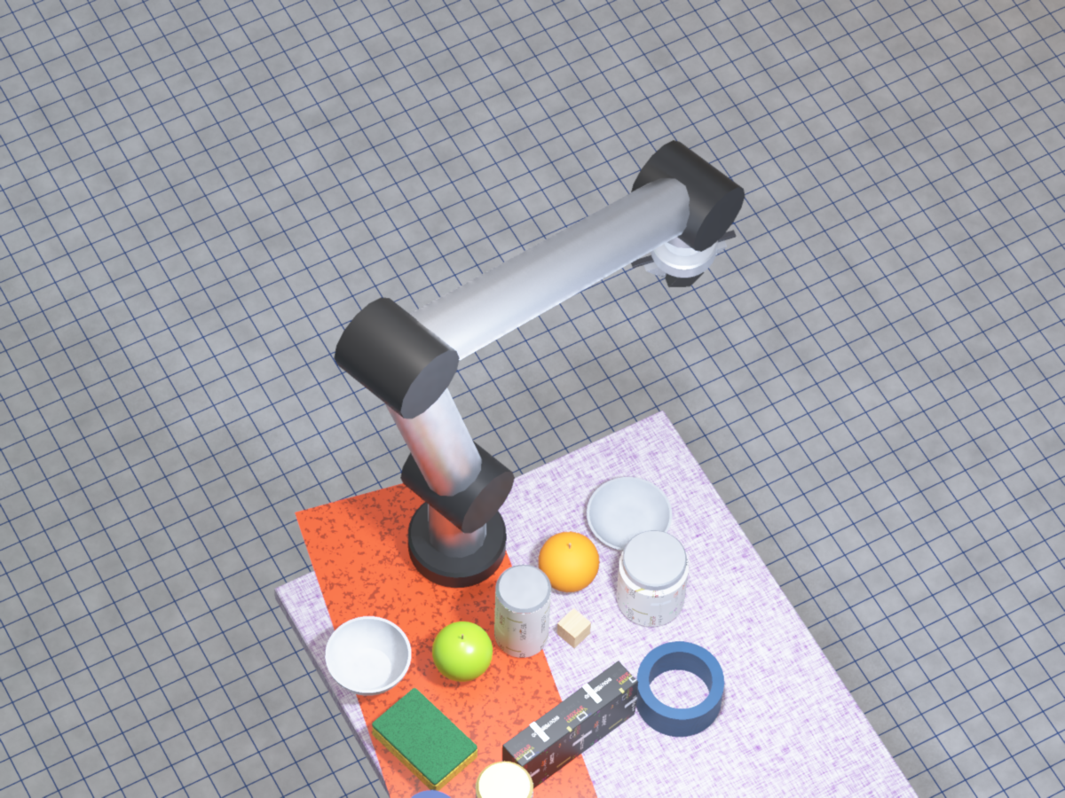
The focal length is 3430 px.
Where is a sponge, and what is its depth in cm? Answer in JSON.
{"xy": [424, 739], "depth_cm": 406.3}
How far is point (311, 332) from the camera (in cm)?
540.2
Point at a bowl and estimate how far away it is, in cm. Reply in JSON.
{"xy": [368, 655], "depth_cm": 414.8}
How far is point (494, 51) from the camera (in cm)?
570.2
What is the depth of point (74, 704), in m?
5.051
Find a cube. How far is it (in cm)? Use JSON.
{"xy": [573, 628], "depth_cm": 414.6}
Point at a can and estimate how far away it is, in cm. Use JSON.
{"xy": [522, 611], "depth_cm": 405.4}
